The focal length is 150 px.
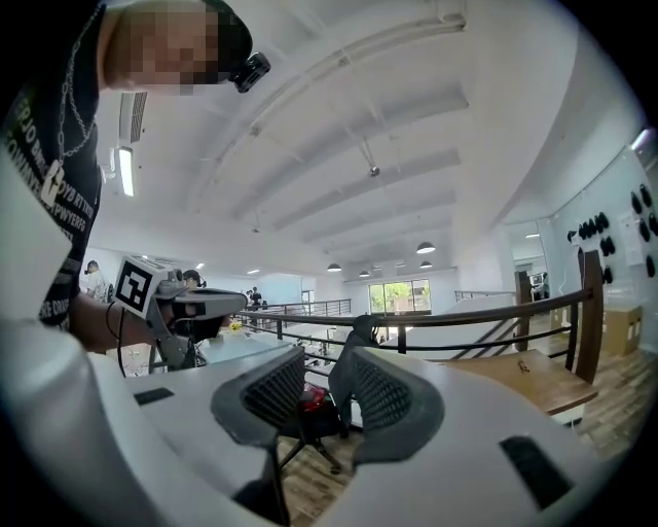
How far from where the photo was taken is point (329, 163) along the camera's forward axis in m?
2.717

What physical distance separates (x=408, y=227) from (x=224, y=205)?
228.40 inches

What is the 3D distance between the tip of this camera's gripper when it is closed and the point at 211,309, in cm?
18.1

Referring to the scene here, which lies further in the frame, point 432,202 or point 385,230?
point 385,230

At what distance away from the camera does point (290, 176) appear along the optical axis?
2762 millimetres

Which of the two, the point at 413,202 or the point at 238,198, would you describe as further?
the point at 413,202

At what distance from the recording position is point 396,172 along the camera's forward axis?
9.849 feet

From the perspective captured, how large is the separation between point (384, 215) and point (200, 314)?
16.478 feet

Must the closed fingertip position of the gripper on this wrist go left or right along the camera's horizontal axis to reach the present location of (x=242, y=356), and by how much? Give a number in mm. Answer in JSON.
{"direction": "left", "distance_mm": 701}

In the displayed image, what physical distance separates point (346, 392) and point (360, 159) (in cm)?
346.2

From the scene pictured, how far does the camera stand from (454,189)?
3275 mm

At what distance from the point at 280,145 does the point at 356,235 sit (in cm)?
396.0

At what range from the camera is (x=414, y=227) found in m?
5.099

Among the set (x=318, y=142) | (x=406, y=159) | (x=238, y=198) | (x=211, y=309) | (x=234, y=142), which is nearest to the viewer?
(x=211, y=309)

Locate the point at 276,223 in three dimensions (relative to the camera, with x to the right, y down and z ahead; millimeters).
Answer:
(-1784, -1463, 4916)

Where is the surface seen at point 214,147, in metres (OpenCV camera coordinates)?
(-1.739, -1.813, 1.673)

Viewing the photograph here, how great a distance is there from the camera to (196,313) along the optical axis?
17.4 centimetres

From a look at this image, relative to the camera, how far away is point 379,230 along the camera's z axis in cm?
528.1

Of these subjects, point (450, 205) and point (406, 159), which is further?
point (450, 205)

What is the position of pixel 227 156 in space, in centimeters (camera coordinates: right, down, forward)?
(-158.2, -172.1, 185.5)

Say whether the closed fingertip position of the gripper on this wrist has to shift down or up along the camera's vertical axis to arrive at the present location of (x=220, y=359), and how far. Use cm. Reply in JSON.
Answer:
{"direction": "down", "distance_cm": 65.1}

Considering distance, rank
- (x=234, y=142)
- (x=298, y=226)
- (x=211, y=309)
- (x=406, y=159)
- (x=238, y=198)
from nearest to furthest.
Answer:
(x=211, y=309) → (x=234, y=142) → (x=406, y=159) → (x=238, y=198) → (x=298, y=226)

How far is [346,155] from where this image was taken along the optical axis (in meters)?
2.553

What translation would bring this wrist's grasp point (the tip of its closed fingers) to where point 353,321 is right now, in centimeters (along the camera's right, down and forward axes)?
(19.8, 38.6, 111.8)

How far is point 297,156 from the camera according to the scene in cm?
238.0

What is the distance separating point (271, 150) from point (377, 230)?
13.531 ft

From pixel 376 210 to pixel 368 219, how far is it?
44.3 cm
